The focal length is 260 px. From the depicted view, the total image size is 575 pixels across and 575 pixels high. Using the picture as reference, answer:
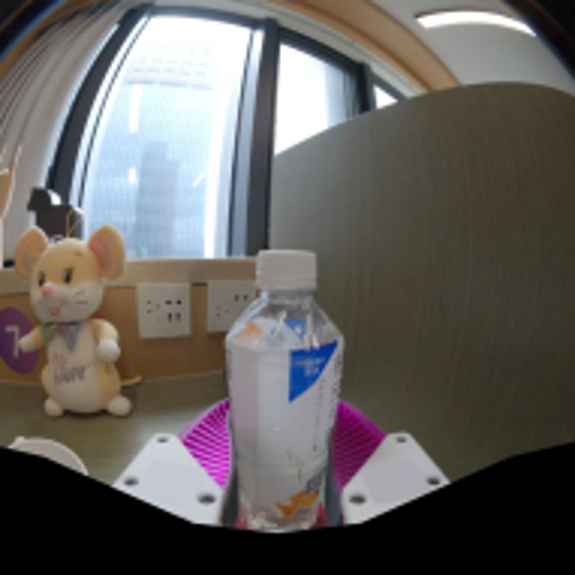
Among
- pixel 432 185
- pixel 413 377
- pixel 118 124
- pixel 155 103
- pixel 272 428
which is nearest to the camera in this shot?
pixel 272 428

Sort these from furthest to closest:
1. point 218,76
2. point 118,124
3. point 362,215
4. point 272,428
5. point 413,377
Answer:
point 218,76
point 118,124
point 362,215
point 413,377
point 272,428

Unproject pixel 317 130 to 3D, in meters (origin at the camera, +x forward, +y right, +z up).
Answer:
(1.222, 0.167, 0.836)

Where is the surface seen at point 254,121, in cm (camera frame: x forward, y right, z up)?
(94.0, -13.2, 69.6)

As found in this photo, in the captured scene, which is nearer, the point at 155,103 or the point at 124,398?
the point at 124,398

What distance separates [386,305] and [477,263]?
10.9cm

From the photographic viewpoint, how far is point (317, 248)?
0.355 meters

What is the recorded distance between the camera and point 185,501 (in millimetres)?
55

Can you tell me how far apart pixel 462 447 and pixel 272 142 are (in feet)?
3.792

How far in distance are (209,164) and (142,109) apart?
0.416 metres

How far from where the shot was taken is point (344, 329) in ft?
1.041

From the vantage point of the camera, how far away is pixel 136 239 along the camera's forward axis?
0.898 meters

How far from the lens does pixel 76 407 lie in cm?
23.2

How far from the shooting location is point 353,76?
1313mm

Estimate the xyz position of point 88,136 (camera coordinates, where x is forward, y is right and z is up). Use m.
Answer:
(0.635, -0.737, 0.577)

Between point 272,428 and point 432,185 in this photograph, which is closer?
point 272,428

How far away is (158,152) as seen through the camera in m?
0.876

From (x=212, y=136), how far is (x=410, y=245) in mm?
1090

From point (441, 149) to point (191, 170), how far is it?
1.027 metres

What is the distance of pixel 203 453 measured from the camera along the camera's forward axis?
84mm

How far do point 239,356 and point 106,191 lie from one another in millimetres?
1045

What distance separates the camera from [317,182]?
0.345 meters

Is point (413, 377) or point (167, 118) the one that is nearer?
point (413, 377)
